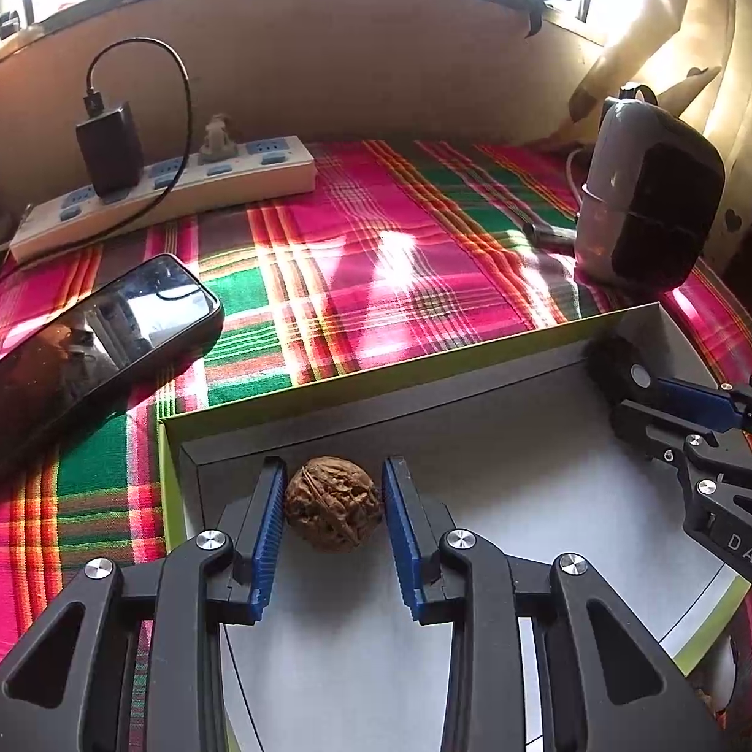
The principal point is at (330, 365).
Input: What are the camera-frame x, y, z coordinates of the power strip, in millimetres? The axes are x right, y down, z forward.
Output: [-41, -149, 244]
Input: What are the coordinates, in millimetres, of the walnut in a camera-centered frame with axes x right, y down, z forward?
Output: [0, 38, 101]
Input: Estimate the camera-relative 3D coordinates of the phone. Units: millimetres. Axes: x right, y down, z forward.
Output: [-88, -24, 168]
